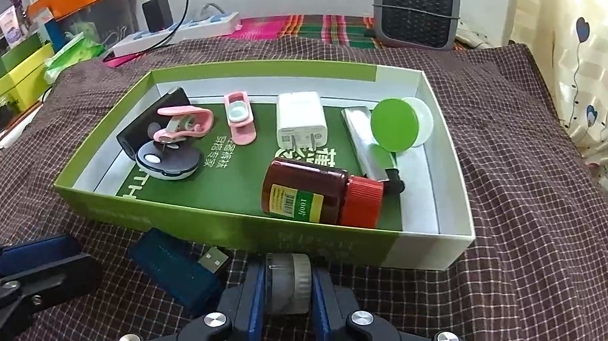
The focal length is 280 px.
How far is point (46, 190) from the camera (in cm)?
19.5
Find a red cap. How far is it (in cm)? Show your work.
Position in the image: (363, 197)
Edge pixels: (344, 199), (380, 207)
Apparent size = sqrt((380 - 344)^2 + (207 - 199)^2) = 37 px
Physical size ≈ 1.7 cm
Distance from the camera = focal length * physical size / apparent size = 280 * 1.7 / 37 = 12.9 cm
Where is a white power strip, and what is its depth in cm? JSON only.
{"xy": [137, 42], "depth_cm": 42.0}
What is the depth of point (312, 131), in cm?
17.5
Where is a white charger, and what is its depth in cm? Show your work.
Position in the image: (300, 113)
Edge pixels: (276, 121), (325, 119)
Apparent size = sqrt((325 - 276)^2 + (121 - 119)^2) = 49 px
Physical size ≈ 3.1 cm
Distance from the camera = focal length * physical size / apparent size = 280 * 3.1 / 49 = 17.7 cm
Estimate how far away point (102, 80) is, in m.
0.318
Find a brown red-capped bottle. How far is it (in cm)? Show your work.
Position in the image: (300, 191)
Edge pixels: (263, 184), (380, 205)
Apparent size = sqrt((380 - 263)^2 + (205 - 184)^2) = 119 px
Physical size ≈ 5.5 cm
Distance from the camera = focal length * physical size / apparent size = 280 * 5.5 / 119 = 12.9 cm
